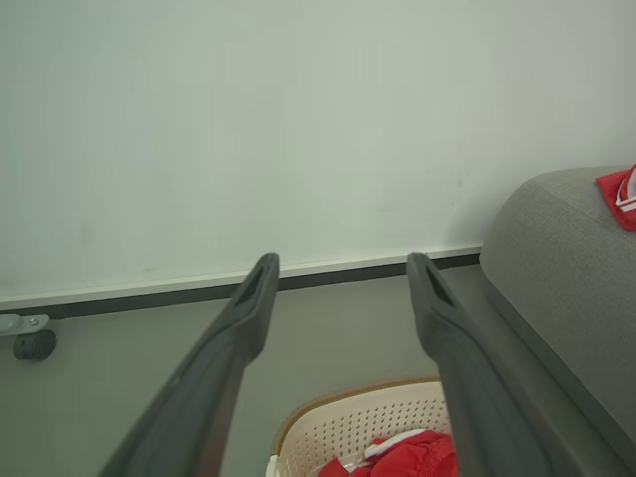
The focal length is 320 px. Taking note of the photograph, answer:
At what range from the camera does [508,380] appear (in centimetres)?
6.8

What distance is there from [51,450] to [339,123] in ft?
2.305

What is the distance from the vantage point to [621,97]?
67.0 cm

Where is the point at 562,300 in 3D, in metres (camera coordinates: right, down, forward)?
(0.402, 0.101, 0.489)

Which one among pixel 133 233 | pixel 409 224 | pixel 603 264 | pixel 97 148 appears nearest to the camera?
pixel 603 264

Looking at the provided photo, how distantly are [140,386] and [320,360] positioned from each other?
0.323 metres

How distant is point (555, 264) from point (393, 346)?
334 mm

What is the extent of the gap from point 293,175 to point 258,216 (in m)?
0.109

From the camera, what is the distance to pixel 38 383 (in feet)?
1.849

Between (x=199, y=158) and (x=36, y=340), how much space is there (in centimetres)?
43.4

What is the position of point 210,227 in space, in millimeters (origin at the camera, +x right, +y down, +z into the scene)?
(-209, -21, 652)

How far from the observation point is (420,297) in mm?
102

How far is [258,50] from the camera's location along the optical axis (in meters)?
0.513

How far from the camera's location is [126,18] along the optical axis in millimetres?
462

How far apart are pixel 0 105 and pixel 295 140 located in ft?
1.441

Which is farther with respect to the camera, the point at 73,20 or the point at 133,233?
the point at 133,233

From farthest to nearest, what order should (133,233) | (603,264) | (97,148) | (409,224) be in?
(409,224), (133,233), (97,148), (603,264)

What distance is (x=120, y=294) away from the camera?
0.676 metres

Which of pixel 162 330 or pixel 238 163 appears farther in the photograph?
pixel 162 330

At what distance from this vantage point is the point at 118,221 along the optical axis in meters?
0.609

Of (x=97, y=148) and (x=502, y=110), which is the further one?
(x=502, y=110)

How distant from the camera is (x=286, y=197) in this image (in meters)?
0.651

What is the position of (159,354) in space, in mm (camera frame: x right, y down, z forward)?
(-302, 223, 626)
